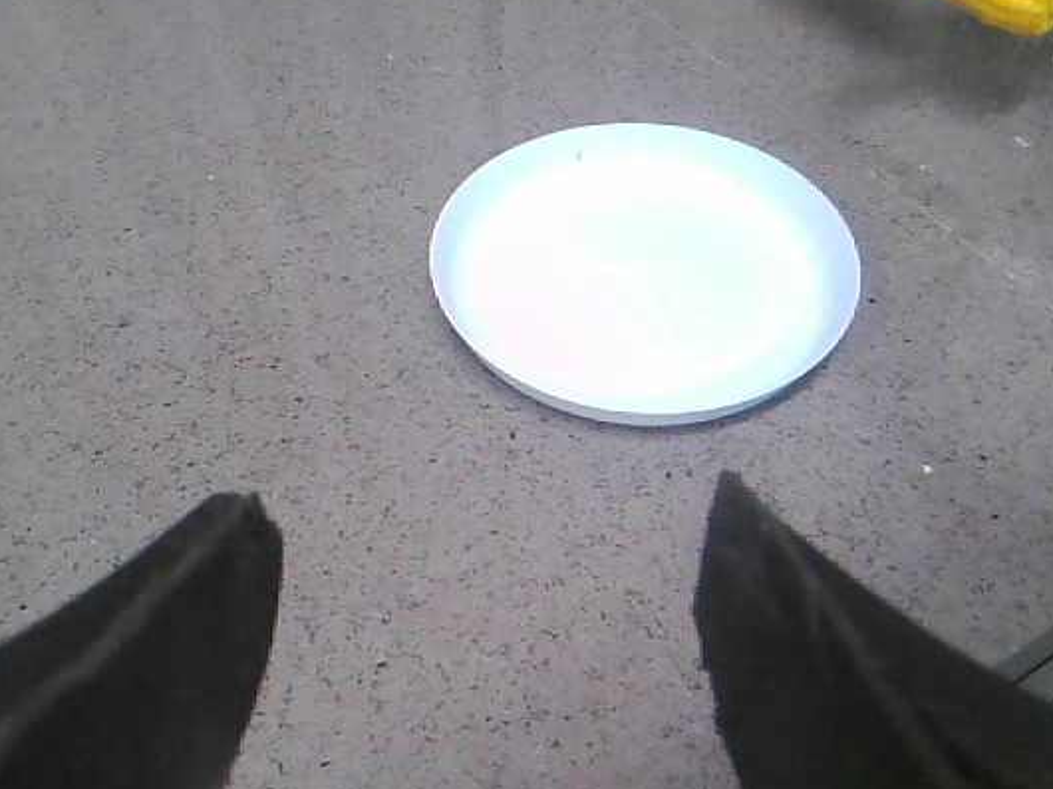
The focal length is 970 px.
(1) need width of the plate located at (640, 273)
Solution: Best guess: 18.1 cm.
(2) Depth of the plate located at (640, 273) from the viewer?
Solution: Its depth is about 43.4 cm.
